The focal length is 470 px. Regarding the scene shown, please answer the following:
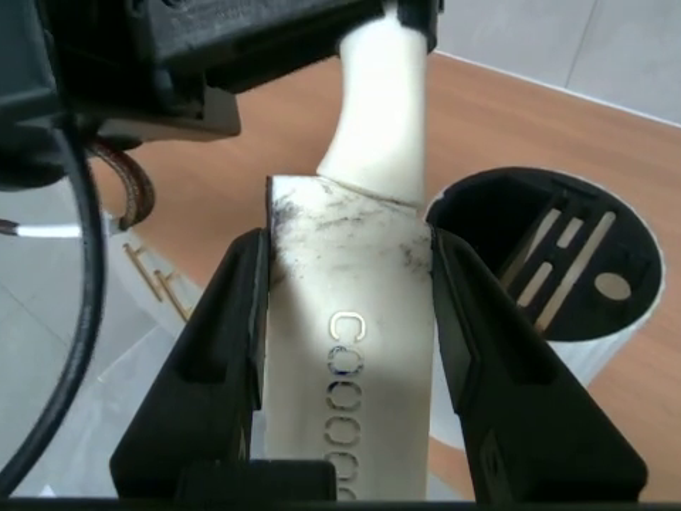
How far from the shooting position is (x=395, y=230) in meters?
0.13

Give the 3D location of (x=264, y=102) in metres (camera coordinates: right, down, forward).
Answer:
(-0.137, -0.274, 0.825)

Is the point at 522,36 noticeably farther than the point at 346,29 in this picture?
Yes

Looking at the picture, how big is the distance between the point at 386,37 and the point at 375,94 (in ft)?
0.06

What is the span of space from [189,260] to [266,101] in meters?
0.37

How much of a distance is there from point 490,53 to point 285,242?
2.560ft

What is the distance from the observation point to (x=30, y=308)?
3.303ft

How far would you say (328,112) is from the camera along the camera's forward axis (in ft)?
2.56

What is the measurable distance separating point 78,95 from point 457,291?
0.332 ft

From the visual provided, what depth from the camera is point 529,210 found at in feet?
1.11

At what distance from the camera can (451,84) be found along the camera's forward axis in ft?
2.57

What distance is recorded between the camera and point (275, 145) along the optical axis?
2.425 feet

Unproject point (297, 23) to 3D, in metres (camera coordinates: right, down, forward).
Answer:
(-0.012, -0.062, 0.123)

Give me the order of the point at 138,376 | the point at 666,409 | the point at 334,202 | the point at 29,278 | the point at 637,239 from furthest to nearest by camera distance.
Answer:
1. the point at 138,376
2. the point at 29,278
3. the point at 666,409
4. the point at 637,239
5. the point at 334,202

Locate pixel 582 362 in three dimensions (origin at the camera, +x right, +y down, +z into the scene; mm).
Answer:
(139, 62, 275)

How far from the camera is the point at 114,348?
1250mm

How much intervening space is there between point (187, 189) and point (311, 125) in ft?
0.75

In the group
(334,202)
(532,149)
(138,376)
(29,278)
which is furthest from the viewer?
(138,376)

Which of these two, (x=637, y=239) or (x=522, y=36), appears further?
(x=522, y=36)

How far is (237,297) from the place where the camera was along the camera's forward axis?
0.338ft

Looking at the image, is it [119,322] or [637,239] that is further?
[119,322]

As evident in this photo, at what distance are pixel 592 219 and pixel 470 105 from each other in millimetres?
473

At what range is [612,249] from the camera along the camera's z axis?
30.7 cm
